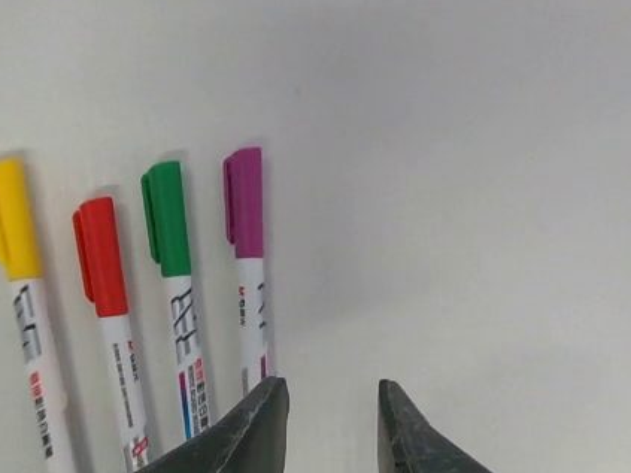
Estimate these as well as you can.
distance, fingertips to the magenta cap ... 0.11 m
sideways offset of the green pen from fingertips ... left by 0.07 m
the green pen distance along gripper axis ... 0.09 m
